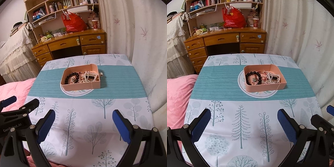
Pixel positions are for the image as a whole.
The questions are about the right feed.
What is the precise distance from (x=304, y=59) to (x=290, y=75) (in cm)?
17.9

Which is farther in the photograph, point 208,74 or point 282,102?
point 208,74

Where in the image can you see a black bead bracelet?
[251, 75]

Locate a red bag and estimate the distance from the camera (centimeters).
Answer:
(233, 19), 77.6 centimeters

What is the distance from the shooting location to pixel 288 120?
0.259 ft

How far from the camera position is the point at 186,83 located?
475mm

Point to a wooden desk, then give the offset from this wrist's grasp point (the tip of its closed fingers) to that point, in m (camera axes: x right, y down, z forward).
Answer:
[224,41], offset (-0.315, -0.603, 0.768)

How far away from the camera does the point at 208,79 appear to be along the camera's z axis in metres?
0.365

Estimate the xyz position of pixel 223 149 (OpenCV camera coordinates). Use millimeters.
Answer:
(-82, 212, 178)

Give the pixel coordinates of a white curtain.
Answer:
[308, 38]

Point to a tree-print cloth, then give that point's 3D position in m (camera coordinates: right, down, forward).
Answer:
(243,128), at (-0.020, 0.151, 0.234)

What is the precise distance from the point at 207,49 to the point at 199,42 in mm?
176

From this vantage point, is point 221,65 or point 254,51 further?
point 254,51

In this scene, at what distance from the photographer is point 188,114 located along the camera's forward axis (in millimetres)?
235

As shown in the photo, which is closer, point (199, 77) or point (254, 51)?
point (199, 77)

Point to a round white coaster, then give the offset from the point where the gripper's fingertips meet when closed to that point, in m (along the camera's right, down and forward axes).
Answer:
(256, 94), offset (0.038, 0.005, 0.199)

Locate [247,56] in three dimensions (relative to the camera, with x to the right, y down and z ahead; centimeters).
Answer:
(-1.7, -18.7, 52.1)

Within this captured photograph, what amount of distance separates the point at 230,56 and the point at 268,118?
446 mm

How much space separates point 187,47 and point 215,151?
1.283 metres

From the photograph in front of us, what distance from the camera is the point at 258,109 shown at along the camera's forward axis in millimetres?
285

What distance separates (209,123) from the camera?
229mm

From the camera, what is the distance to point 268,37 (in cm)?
88.2

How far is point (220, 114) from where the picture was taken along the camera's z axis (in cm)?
25.9
